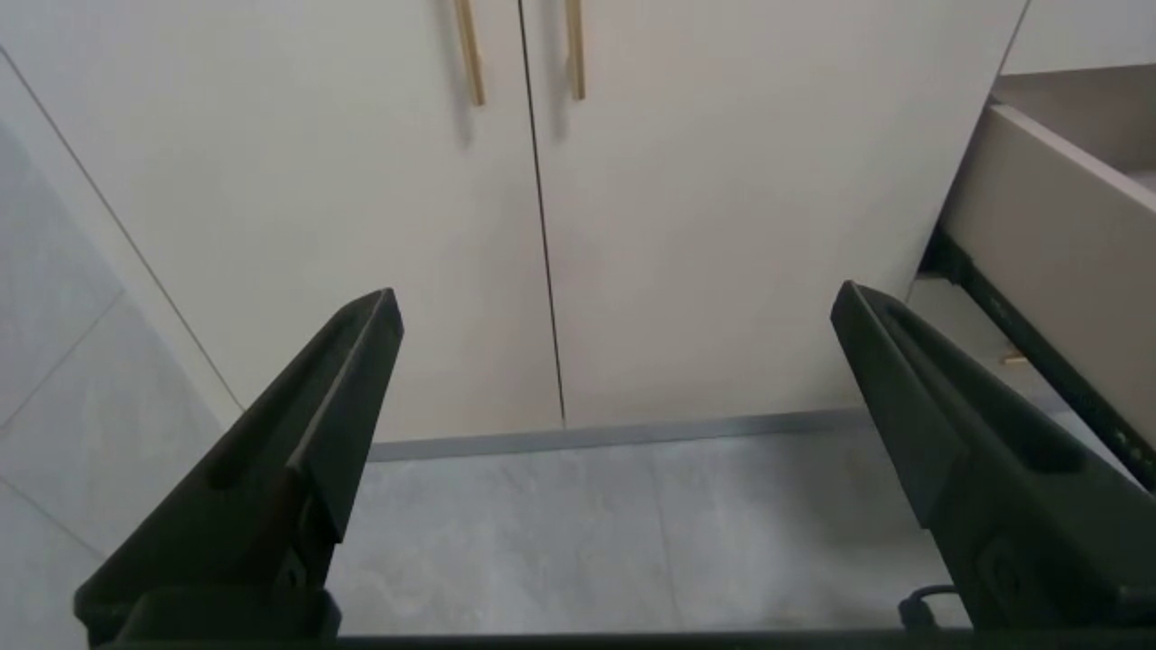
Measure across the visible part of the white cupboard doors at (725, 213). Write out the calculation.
Real size ~ 40.0 cm
Opposite edges: (546, 213), (938, 213)
Size in pixels = 938 - 546 = 392 px
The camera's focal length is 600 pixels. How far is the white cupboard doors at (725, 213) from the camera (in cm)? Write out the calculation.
Distance = focal length * real size / size in pixels = 600 * 40.0 / 392 = 61.2 cm
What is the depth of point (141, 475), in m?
0.61
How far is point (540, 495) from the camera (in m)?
0.83
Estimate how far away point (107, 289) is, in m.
0.57
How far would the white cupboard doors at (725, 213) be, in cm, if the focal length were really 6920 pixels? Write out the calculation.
Distance = focal length * real size / size in pixels = 6920 * 40.0 / 392 = 706.1 cm
